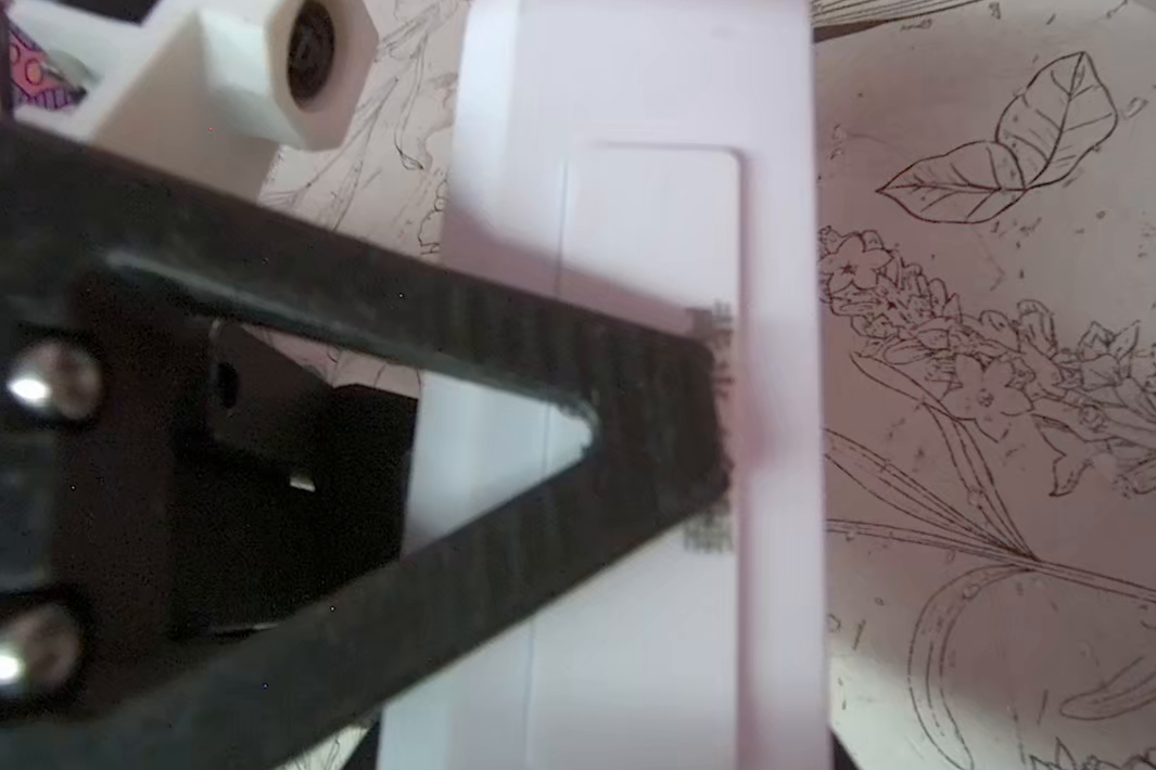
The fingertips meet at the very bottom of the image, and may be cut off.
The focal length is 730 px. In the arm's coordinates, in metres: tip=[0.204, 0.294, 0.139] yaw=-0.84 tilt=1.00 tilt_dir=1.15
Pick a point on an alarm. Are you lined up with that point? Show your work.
Alarm: pixel (647, 661)
Where the gripper would land if it went straight down: (594, 758)
Gap right in the picture ≈ 0.019 m
Gap up in the picture ≈ 0.010 m
Picture right, in the arm's axes = (cos(yaw), sin(yaw)) = (cos(-0.84), sin(-0.84)) = (0.667, -0.745)
Picture up, in the arm's axes = (-sin(yaw), cos(yaw)) = (0.745, 0.667)
Move = gap right × picture right + gap up × picture up = 0.019 × (0.667, -0.745) + 0.010 × (0.745, 0.667) = (0.020, -0.007) m
New position = tip + move = (0.204, 0.294) + (0.020, -0.007) = (0.224, 0.287) m
Length of the move = √(0.020² + (-0.007)²) = 0.021 m
Lined up (within 0.02 m)? 0.021 ≥ 0.02, so no
